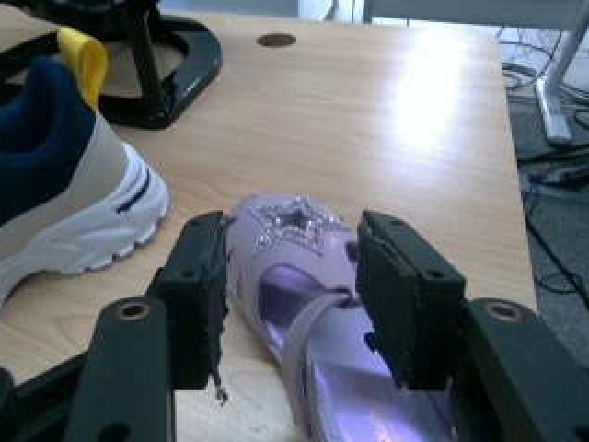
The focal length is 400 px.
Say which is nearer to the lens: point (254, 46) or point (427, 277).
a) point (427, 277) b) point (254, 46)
a

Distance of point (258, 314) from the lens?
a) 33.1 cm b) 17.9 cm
b

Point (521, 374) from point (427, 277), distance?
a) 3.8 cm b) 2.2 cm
b

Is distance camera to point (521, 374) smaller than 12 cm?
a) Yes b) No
a

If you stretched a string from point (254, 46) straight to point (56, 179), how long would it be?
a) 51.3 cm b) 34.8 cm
b

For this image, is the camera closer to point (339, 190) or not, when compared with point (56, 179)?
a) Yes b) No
b

